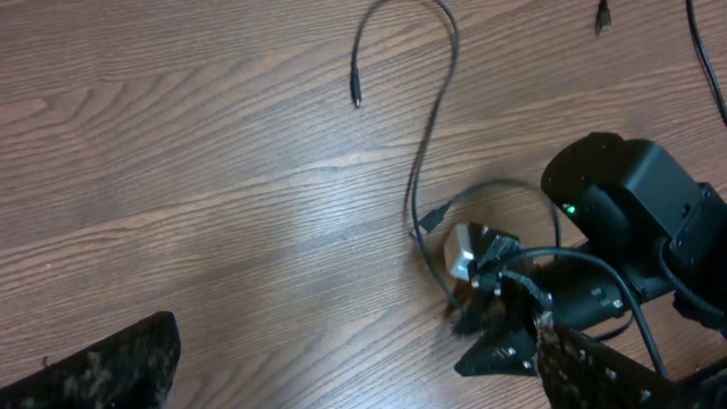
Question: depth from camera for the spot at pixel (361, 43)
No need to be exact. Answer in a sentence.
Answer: From the viewpoint of this photo, the spot at pixel (361, 43) is 39 centimetres away.

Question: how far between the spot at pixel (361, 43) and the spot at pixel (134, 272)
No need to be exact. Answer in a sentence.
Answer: distance from the spot at pixel (361, 43) to the spot at pixel (134, 272) is roughly 32 centimetres

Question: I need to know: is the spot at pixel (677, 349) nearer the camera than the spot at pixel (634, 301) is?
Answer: no

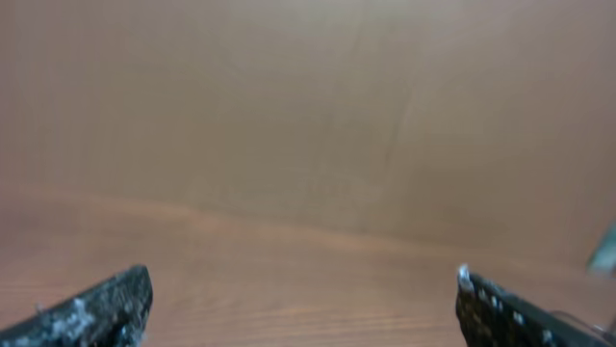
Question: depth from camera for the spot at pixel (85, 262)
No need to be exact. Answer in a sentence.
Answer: From the viewpoint of this photo, the spot at pixel (85, 262) is 44 centimetres away.

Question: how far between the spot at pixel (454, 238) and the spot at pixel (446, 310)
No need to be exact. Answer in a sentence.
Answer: distance from the spot at pixel (454, 238) to the spot at pixel (446, 310) is roughly 25 centimetres

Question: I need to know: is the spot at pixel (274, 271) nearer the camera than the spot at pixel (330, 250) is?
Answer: yes

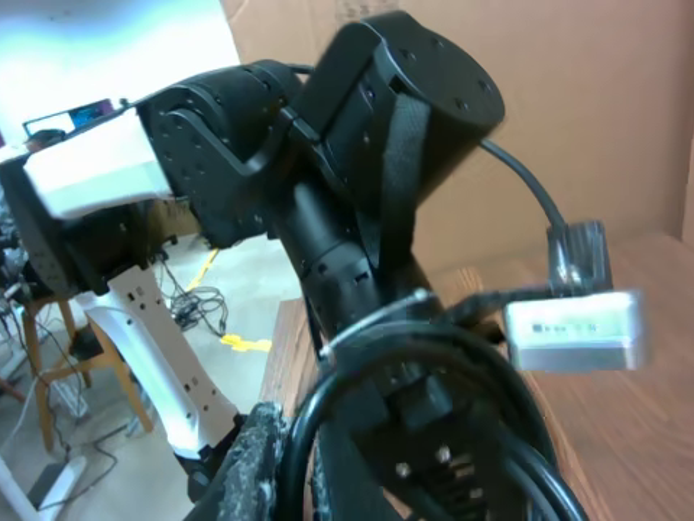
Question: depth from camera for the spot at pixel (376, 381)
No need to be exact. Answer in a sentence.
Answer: From the viewpoint of this photo, the spot at pixel (376, 381) is 18 centimetres away.

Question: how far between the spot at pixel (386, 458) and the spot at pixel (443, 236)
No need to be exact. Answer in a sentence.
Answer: distance from the spot at pixel (386, 458) to the spot at pixel (443, 236) is roughly 85 centimetres

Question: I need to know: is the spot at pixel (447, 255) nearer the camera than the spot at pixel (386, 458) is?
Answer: no

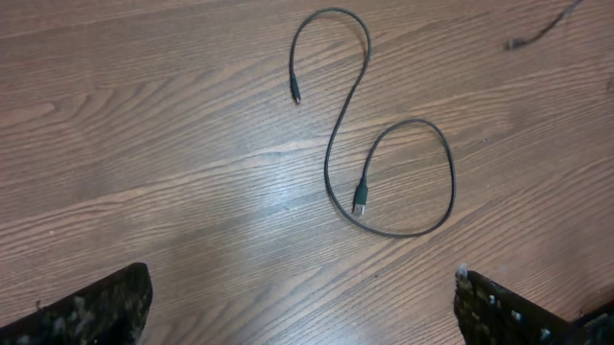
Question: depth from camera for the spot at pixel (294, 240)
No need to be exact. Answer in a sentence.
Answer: From the viewpoint of this photo, the spot at pixel (294, 240) is 39 centimetres away.

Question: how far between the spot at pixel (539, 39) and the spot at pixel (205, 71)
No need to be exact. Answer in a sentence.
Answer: distance from the spot at pixel (539, 39) to the spot at pixel (205, 71) is roughly 54 centimetres

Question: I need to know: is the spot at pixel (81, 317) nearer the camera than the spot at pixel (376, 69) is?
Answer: yes

